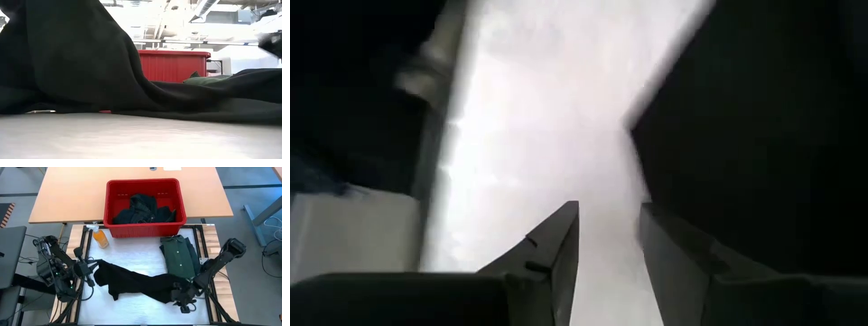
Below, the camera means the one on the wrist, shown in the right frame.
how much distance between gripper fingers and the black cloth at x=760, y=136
about 10.1 centimeters
